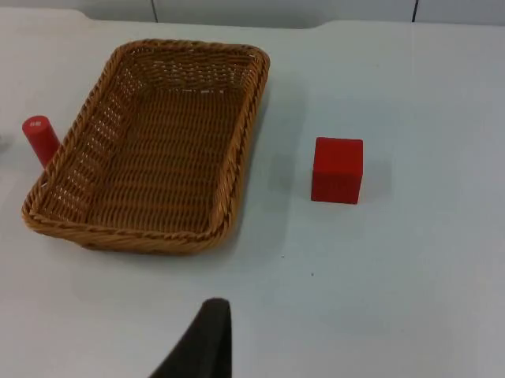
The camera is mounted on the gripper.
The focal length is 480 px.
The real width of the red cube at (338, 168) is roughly 0.05 meters.
